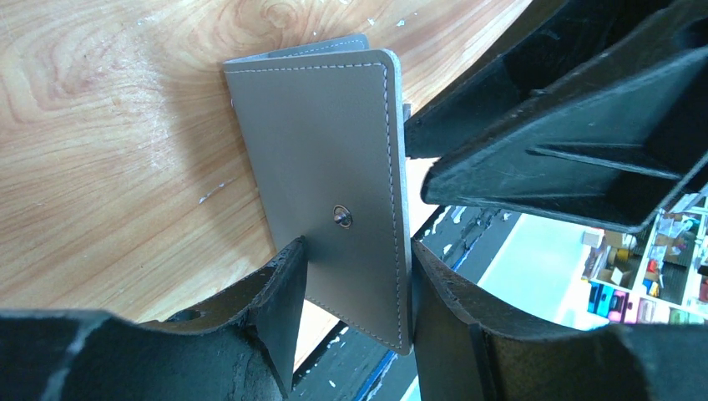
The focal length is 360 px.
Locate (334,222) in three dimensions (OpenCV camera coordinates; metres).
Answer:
(-0.010, 0.007, 0.132)

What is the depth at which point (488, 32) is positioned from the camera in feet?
0.942

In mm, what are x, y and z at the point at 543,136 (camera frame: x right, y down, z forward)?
(55, -20, 107)

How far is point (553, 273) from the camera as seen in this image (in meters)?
0.620

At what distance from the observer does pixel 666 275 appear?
382.8 cm

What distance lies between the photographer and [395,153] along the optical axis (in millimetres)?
101

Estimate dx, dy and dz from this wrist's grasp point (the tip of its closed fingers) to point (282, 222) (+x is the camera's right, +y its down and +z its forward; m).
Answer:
(-0.032, -0.009, 0.008)

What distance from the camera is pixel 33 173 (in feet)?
0.347

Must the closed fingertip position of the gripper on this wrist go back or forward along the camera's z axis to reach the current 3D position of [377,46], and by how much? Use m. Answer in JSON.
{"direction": "forward", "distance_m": 0.050}

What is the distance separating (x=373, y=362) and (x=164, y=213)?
19.2 cm

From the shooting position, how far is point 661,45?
0.308 ft

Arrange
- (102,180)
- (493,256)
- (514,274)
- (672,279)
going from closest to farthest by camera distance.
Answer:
(102,180)
(493,256)
(514,274)
(672,279)

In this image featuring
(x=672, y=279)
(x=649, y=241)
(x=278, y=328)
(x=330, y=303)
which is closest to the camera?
(x=278, y=328)

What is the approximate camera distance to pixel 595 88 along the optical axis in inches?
3.91

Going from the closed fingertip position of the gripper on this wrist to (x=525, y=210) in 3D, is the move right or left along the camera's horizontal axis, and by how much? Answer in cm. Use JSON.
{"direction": "right", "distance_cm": 5.9}

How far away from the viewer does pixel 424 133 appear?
5.49 inches

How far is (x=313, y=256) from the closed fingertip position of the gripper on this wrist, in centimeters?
1.9

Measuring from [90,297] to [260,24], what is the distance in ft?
0.396

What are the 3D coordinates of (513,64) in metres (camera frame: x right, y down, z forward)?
(0.056, -0.051, 0.131)

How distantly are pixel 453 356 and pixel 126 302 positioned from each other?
0.120 meters

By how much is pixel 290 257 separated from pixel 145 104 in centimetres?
7.3

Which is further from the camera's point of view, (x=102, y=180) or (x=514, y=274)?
(x=514, y=274)

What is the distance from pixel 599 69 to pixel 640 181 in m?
0.047

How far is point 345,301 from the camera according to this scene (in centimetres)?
14.6

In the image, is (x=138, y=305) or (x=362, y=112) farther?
(x=138, y=305)
